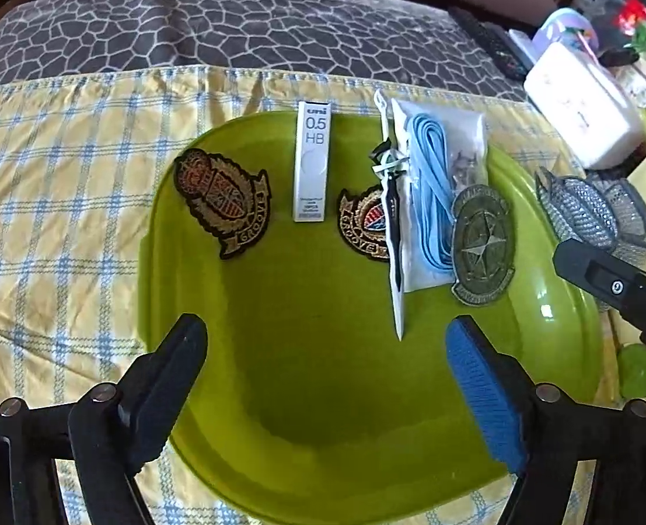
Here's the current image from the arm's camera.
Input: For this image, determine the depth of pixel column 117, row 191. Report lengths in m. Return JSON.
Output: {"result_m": 0.207}
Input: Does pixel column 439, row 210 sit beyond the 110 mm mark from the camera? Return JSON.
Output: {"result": true}
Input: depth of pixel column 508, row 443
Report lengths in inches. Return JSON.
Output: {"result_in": 2.6}
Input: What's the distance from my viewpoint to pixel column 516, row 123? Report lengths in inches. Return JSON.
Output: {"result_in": 14.2}
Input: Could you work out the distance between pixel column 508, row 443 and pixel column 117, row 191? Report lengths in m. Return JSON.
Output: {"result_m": 0.242}
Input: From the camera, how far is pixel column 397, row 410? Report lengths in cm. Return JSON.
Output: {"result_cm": 19.4}
